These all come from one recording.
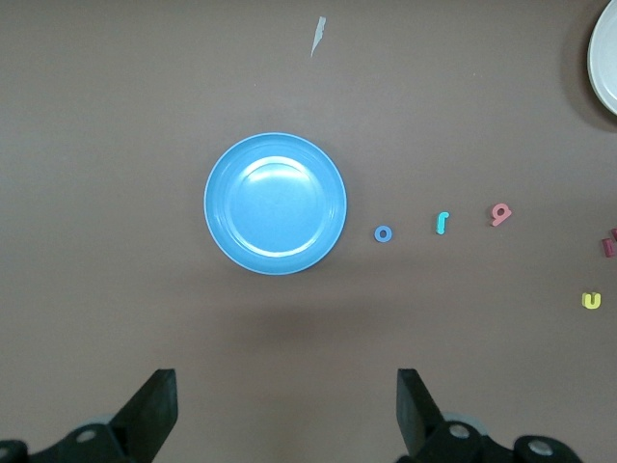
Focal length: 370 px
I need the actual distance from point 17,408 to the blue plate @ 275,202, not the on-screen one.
I get 51.3 centimetres.

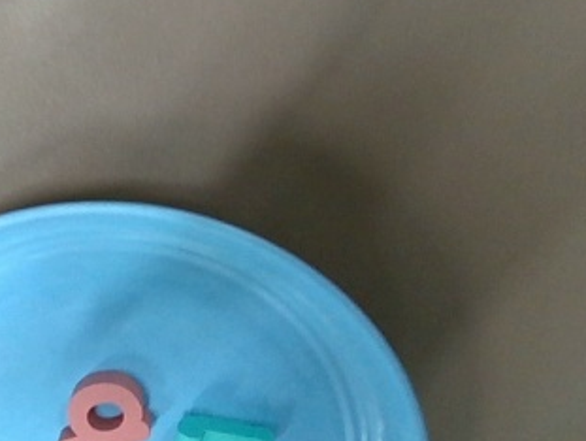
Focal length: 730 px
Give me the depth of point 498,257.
Approximately 23.7 centimetres.

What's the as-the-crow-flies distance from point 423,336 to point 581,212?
It comes to 6.0 centimetres.

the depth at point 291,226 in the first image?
Its depth is about 54.1 centimetres.

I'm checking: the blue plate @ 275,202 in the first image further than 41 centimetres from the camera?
Yes.

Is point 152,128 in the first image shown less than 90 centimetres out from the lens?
Yes.

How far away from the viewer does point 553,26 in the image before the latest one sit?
Around 51.2 centimetres.

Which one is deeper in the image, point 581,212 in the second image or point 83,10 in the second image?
The farther one is point 581,212 in the second image.

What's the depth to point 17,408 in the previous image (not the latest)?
57.6 centimetres.

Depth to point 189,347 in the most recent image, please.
Close to 22.9 centimetres.

